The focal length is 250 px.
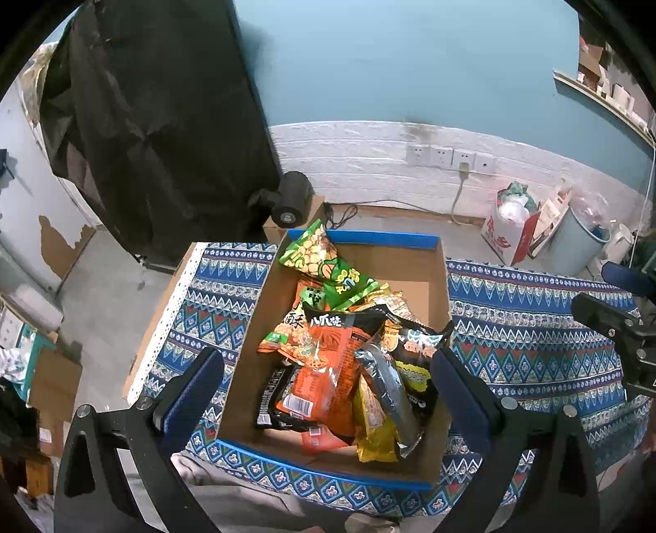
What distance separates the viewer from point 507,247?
74.1 centimetres

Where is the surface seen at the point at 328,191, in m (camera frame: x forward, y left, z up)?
(1.041, -0.001, 0.320)

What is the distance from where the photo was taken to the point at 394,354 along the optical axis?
0.823ft

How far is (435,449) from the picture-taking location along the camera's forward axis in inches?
7.61

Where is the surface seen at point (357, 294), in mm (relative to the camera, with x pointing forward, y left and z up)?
(362, -43, -40)

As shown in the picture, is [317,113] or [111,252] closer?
[317,113]

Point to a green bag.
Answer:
[311, 254]

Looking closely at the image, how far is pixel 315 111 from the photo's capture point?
0.76 metres

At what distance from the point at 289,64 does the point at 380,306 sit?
0.80m

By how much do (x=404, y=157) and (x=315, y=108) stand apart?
363 mm

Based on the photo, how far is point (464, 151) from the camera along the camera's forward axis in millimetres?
729

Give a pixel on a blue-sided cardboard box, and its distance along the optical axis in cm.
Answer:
(443, 295), 28.1 cm

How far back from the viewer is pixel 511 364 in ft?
0.98

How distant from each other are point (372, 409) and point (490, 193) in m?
0.94

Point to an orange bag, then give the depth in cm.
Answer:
(332,369), 23.4 cm

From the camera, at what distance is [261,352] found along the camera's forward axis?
30.4 centimetres

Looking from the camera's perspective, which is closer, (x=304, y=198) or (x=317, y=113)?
(x=317, y=113)

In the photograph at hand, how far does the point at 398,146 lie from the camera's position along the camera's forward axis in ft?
2.63

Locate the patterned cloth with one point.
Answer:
(530, 349)

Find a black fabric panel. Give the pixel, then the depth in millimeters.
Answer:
[163,122], 414 millimeters

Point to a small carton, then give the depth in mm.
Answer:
(275,233), 946 mm

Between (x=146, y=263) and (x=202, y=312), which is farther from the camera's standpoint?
(x=146, y=263)

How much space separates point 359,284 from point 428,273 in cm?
12.0
